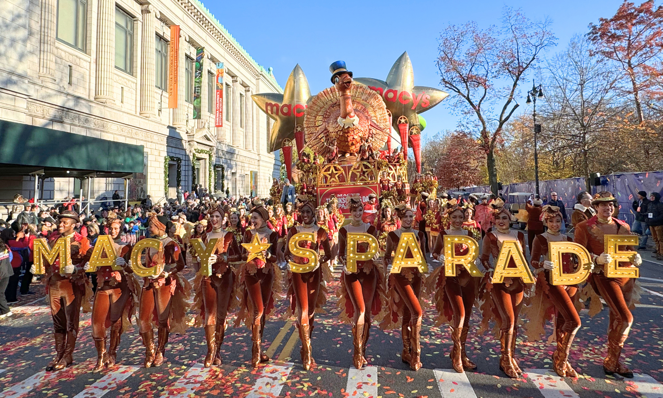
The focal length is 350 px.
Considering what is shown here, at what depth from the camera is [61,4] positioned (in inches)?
704

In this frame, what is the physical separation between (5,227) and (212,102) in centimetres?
2898

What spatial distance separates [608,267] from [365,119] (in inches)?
483

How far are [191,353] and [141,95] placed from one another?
23.7 metres

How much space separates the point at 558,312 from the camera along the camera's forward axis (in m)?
4.20

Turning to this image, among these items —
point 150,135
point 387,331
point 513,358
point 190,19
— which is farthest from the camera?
point 190,19

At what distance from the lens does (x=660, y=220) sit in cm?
1046

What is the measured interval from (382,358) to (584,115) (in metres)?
20.5

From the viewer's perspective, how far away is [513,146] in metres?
31.3

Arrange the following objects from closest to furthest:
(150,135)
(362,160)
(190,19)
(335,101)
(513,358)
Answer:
(513,358), (362,160), (335,101), (150,135), (190,19)

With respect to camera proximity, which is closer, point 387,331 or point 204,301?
point 204,301

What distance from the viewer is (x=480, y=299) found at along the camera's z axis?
14.6 ft

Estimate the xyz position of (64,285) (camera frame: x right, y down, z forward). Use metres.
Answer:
(-3.37, 1.09, 4.43)

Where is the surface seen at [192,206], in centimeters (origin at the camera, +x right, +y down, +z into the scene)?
(-738, 38, 1858)

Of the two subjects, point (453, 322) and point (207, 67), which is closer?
point (453, 322)

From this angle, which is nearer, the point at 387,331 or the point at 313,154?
the point at 387,331

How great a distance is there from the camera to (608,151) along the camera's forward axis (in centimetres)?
1870

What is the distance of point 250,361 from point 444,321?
256 centimetres

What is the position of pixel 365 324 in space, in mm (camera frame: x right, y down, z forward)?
(423, 1574, 4414)

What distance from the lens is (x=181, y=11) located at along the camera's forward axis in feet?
93.6

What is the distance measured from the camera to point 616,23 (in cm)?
1923

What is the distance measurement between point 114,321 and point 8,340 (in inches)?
96.7

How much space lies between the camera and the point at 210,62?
34031mm
